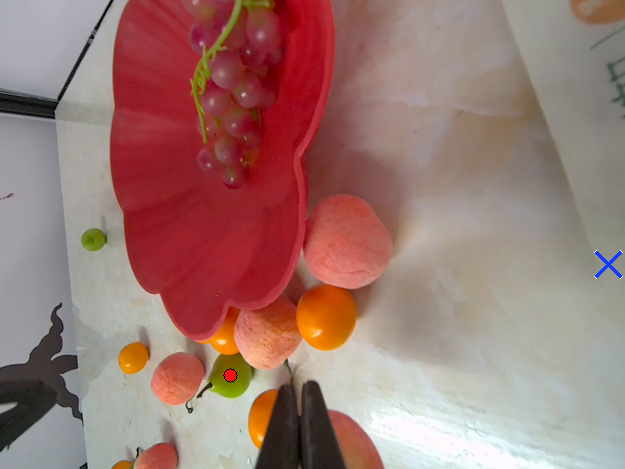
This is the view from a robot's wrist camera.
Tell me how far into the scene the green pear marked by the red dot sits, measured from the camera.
23.4 centimeters

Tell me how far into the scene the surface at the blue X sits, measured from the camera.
10.2 centimeters

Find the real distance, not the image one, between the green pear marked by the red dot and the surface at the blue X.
21.7 centimeters

